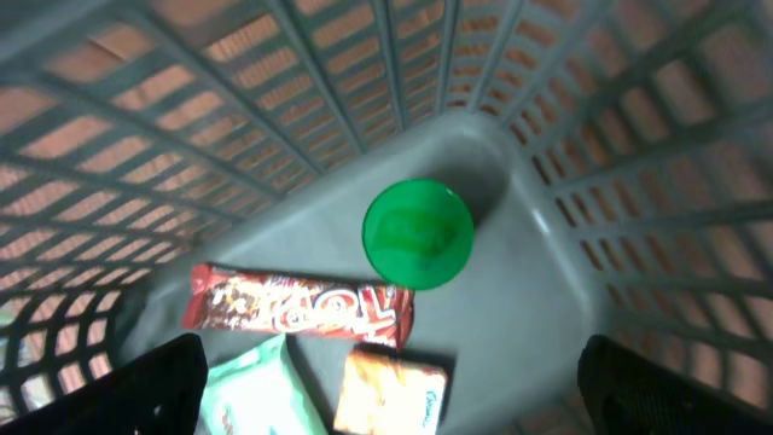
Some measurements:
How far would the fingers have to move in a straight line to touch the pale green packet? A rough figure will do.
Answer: approx. 247 mm
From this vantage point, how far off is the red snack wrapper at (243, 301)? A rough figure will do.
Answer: approx. 307 mm
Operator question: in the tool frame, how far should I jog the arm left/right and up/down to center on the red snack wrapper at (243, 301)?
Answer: left: 114 mm, then down: 121 mm
